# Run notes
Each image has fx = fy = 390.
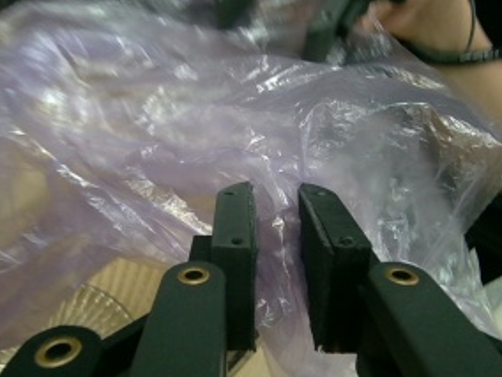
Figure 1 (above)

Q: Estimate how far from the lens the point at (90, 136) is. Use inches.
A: 6.7
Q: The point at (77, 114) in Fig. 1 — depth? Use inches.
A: 7.0
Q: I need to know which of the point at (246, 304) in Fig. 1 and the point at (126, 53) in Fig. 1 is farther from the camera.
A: point at (126, 53) in Fig. 1
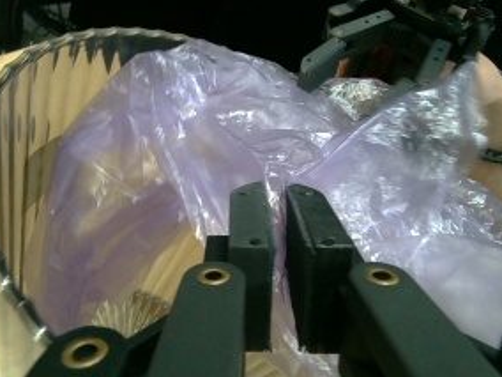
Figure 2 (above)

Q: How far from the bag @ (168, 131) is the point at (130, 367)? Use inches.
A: 4.8
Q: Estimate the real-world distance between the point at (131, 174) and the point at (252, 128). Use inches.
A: 2.2
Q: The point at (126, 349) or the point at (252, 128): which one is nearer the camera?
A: point at (126, 349)
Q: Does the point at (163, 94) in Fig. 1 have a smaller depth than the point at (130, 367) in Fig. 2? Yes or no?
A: no
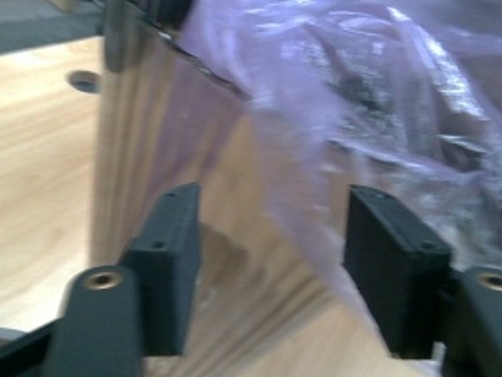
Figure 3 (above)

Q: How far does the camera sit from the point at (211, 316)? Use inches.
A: 8.7
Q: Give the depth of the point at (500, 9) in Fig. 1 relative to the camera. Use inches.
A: 38.5
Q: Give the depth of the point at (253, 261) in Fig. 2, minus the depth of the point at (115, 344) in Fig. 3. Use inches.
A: 0.9
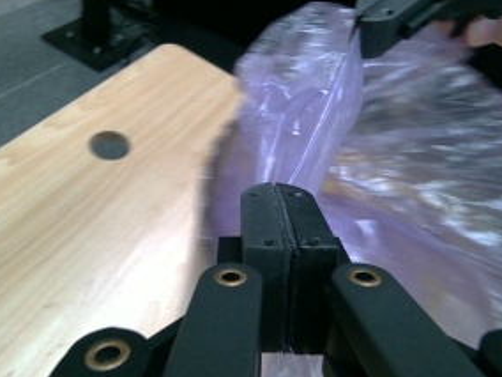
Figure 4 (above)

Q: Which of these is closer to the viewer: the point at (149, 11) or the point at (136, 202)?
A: point at (136, 202)
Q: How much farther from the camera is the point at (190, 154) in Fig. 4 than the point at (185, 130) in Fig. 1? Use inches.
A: 13.1
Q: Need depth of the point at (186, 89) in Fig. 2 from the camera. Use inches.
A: 7.1
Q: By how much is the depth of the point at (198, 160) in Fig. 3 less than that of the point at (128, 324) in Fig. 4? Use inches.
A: 7.4
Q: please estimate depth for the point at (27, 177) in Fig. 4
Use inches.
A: 16.3
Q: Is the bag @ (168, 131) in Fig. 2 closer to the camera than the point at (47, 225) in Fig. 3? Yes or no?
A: yes
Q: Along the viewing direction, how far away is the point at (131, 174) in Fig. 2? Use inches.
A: 6.6
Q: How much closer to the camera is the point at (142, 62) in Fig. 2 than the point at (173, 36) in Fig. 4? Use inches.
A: 49.9
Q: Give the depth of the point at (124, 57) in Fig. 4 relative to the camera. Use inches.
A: 62.1
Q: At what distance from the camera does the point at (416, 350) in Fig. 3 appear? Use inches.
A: 3.1
